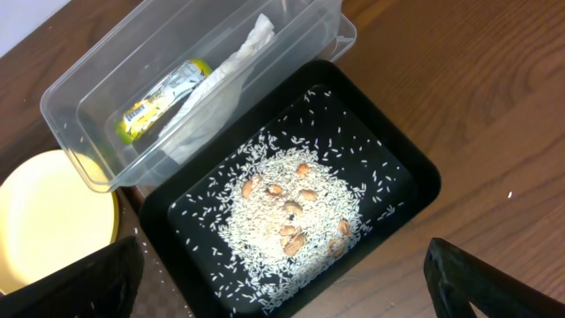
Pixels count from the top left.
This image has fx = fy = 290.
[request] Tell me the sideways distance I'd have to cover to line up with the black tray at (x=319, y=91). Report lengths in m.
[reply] It comes to 0.044 metres right.
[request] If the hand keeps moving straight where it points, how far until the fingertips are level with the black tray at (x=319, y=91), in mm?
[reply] Looks like 270 millimetres.
